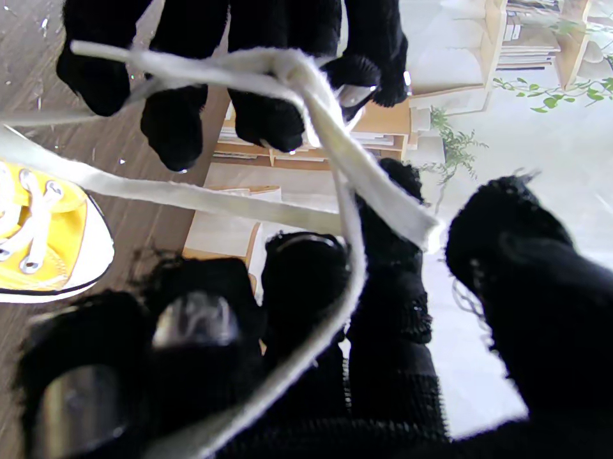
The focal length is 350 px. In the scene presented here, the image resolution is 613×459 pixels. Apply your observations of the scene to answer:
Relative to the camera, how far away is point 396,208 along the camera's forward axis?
8.8 cm

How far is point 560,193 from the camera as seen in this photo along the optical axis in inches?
24.22

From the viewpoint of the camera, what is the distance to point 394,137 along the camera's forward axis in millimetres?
647

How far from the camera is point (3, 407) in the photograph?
20.8 centimetres

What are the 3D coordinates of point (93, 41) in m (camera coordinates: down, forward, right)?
(-0.058, 0.100, -0.065)

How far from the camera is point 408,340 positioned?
0.095 meters

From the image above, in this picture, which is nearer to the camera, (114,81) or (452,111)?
(114,81)

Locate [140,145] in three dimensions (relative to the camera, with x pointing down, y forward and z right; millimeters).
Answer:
(-96, 375, -188)

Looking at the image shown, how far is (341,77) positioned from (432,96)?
2.009 ft

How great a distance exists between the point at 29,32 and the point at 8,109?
5.8 centimetres

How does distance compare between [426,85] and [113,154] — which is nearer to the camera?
[113,154]

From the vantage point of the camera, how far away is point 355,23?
0.124 meters

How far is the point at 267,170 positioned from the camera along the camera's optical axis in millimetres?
619

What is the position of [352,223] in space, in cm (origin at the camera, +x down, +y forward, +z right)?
(-0.2, 9.2, 1.1)

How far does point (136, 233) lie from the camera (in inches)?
14.91

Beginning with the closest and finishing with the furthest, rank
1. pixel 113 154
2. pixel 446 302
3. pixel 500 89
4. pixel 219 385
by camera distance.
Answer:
pixel 219 385, pixel 113 154, pixel 446 302, pixel 500 89

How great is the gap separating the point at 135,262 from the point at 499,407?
0.446m

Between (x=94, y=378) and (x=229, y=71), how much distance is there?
0.091 metres

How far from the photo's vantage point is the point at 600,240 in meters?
0.572

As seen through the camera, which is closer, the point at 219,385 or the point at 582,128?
the point at 219,385

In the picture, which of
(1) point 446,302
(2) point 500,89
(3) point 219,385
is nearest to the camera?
(3) point 219,385

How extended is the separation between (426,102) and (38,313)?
66.5 centimetres

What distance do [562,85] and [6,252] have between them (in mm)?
855
